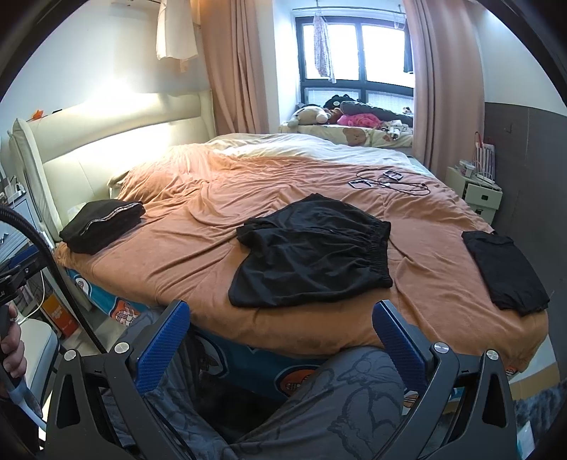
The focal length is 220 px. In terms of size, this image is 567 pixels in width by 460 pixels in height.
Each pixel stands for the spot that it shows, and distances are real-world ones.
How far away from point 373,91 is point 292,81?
77.9 centimetres

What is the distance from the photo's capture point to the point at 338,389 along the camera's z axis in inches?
9.45

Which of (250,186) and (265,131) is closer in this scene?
(250,186)

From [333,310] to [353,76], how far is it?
2236 mm

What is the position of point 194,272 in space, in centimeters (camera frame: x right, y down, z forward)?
(-17.7, 6.2, 43.7)

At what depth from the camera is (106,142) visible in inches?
33.65

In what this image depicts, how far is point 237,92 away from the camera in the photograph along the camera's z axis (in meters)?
1.371

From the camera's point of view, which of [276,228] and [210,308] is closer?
[210,308]

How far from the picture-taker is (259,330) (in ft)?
1.090

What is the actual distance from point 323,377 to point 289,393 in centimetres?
22.9

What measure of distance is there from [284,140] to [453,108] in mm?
1475

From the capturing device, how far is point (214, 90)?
141.6cm

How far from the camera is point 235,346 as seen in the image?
0.409 metres

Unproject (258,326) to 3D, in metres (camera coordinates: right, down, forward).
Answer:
(-0.034, 0.131, 0.333)

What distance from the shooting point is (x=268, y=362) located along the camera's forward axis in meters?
0.402

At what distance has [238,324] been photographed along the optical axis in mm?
342

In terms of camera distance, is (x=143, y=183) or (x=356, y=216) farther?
(x=143, y=183)

